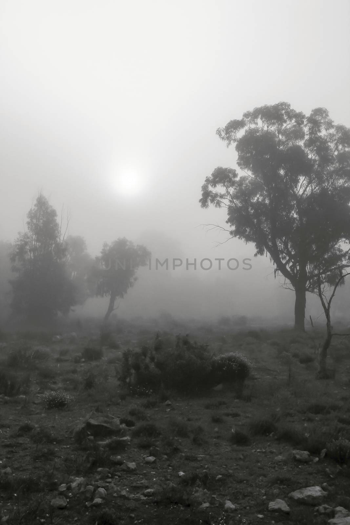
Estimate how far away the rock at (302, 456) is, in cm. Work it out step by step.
Opposite edges: (292, 456), (311, 458)
Actual size ~ 34.2 cm
Size in pixels = sqrt((311 - 292)**2 + (458 - 456)**2) = 19 px
Focal length ~ 410 px
Distance = focal length * actual size / size in pixels = 410 * 34.2 / 19 = 738.0 cm
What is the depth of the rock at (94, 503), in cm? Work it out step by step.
Opposite edges: (87, 506), (103, 500)
Actual size ~ 23.6 cm
Size in pixels = sqrt((103 - 87)**2 + (506 - 500)**2) = 17 px
Distance = focal length * actual size / size in pixels = 410 * 23.6 / 17 = 569.2 cm
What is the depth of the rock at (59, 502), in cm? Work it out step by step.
Opposite edges: (50, 503), (67, 503)
Actual size ~ 23.3 cm
Size in pixels = 67 - 50 = 17 px
Distance = focal length * actual size / size in pixels = 410 * 23.3 / 17 = 561.9 cm
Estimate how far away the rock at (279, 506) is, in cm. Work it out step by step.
Opposite edges: (268, 506), (290, 509)
Actual size ~ 31.0 cm
Size in pixels = sqrt((290 - 268)**2 + (509 - 506)**2) = 22 px
Distance = focal length * actual size / size in pixels = 410 * 31.0 / 22 = 577.7 cm
